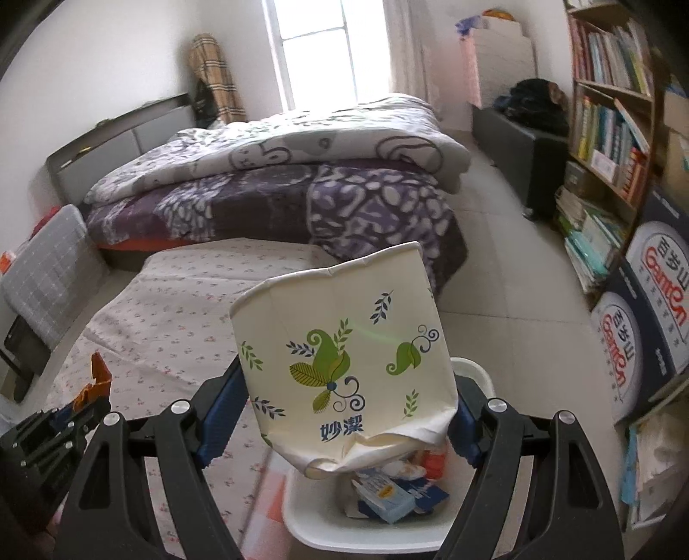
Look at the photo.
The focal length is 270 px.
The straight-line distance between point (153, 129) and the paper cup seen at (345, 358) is 244.4 centimeters.
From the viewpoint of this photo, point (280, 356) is 8.6 centimeters away.
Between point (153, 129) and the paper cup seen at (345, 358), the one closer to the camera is the paper cup seen at (345, 358).
